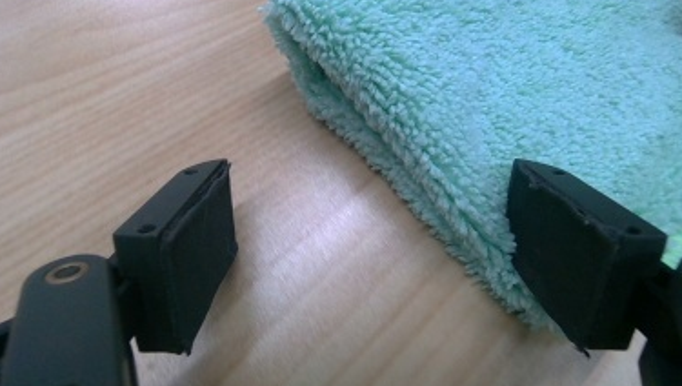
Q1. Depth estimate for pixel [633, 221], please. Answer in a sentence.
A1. The range from the camera to pixel [633, 221] is 0.067 m.

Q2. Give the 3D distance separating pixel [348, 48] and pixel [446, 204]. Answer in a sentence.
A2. Pixel [348, 48] and pixel [446, 204] sit about 0.044 m from each other.

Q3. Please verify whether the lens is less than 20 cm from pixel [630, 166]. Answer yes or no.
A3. Yes

